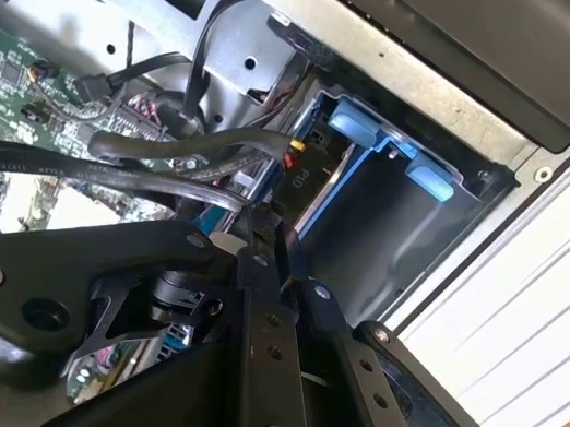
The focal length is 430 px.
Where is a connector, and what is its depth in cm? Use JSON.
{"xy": [92, 86], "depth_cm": 25.1}
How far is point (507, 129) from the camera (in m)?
0.12
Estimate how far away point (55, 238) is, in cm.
8.6
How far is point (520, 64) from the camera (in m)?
0.12
